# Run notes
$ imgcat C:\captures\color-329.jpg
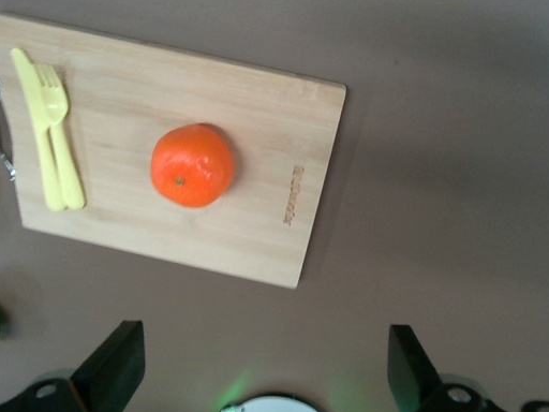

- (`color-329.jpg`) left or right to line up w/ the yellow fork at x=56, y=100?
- left
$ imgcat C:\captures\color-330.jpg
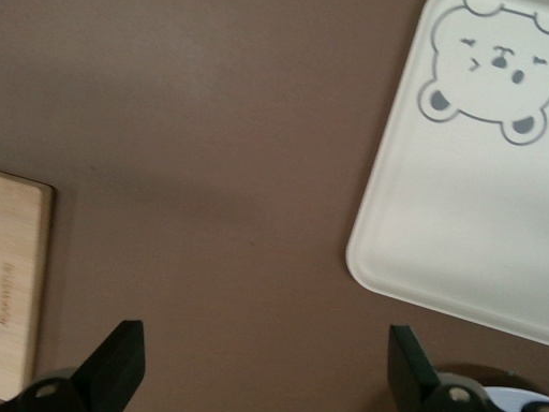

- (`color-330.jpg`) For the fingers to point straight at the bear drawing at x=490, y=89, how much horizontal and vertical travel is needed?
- 170 mm to the right; 128 mm up
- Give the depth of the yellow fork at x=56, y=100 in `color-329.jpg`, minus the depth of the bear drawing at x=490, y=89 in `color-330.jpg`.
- 61 mm
